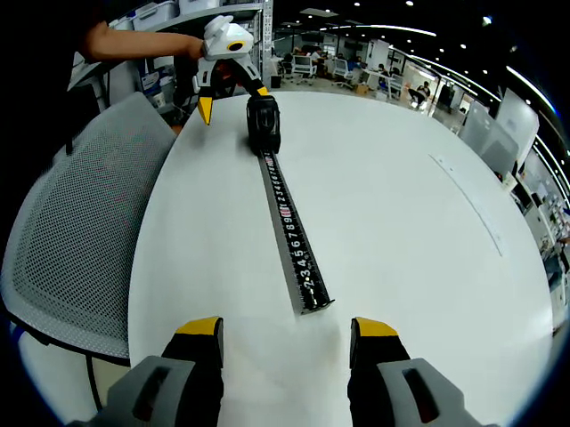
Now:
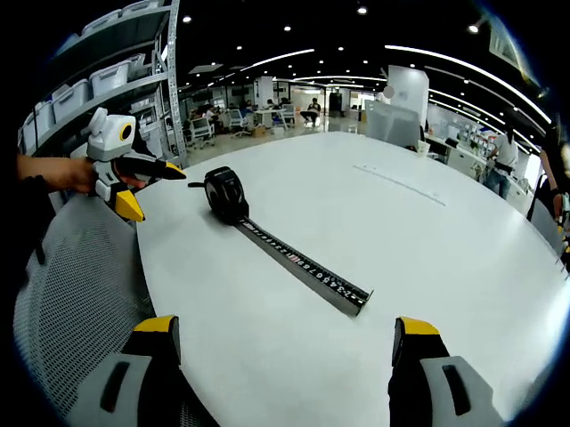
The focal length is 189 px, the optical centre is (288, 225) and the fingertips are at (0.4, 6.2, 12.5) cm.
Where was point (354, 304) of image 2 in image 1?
[304, 302]
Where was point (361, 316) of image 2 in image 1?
[305, 318]
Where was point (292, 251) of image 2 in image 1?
[290, 203]
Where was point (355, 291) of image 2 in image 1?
[319, 286]
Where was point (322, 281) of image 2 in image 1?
[292, 252]
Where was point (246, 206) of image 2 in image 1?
[277, 141]
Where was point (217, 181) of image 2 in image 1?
[254, 107]
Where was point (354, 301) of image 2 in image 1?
[307, 297]
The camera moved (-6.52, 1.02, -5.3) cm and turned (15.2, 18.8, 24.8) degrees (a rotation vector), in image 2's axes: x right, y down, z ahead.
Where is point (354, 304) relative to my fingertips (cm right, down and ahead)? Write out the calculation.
In image 1: (304, 302)
Lens distortion: too large to triangulate
Depth by eye ~ 17.3 cm
Right of the camera ~ 6.8 cm
Down from the camera ~ 8.1 cm
Offset = (right, down, depth) - fingertips = (6.8, 8.1, 17.3) - (0.4, 6.2, 12.5) = (6.4, 1.9, 4.8) cm
Would the fingertips close on that exact spot? no
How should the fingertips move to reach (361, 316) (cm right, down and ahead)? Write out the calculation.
In image 1: (305, 318)
Lens distortion: too large to triangulate
Depth by eye ~ 17.5 cm
Right of the camera ~ 7.8 cm
Down from the camera ~ 9.7 cm
Offset = (right, down, depth) - fingertips = (7.8, 9.7, 17.5) - (0.4, 6.2, 12.5) = (7.4, 3.5, 5.0) cm
Would the fingertips close on that exact spot? no
